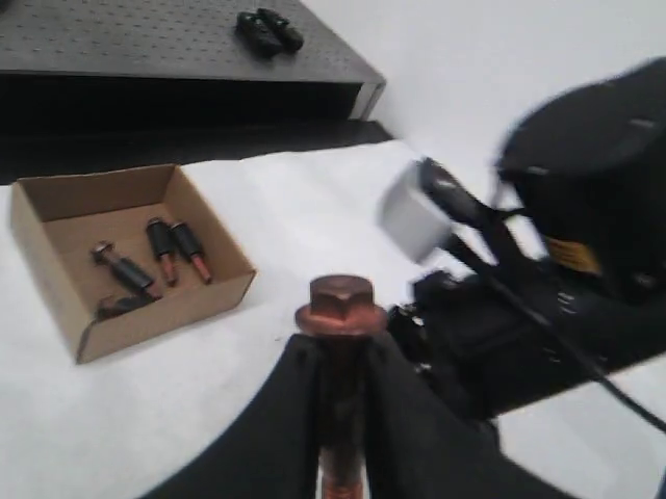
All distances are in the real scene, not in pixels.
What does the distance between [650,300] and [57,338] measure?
1.247 feet

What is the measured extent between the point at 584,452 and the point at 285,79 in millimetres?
593

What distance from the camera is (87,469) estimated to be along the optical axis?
0.329 m

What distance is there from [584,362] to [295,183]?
0.476m

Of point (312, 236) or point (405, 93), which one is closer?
point (312, 236)

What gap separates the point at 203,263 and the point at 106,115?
0.759ft

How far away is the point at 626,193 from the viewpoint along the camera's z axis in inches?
7.65

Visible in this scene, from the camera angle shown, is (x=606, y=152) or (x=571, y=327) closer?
(x=606, y=152)

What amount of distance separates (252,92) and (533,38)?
0.380 meters

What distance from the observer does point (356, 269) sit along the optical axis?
1.951ft

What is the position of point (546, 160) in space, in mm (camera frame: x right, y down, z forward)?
(87, -27, 212)

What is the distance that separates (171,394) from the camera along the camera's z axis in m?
0.389

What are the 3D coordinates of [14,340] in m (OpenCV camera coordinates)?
(-0.227, 0.081, 0.369)

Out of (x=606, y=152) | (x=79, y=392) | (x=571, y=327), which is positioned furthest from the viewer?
(x=79, y=392)

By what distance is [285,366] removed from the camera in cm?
9.8

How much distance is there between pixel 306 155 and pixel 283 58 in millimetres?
173

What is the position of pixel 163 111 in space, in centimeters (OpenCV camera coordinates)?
(-20.7, -14.1, 62.9)

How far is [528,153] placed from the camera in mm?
224

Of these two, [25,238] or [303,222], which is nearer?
[25,238]

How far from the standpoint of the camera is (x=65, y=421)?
34.4 centimetres

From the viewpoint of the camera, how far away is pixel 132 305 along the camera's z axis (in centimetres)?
42.1

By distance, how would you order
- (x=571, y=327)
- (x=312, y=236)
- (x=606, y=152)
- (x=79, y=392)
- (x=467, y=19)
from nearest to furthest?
(x=606, y=152), (x=571, y=327), (x=79, y=392), (x=312, y=236), (x=467, y=19)

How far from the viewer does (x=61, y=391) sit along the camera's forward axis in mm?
357
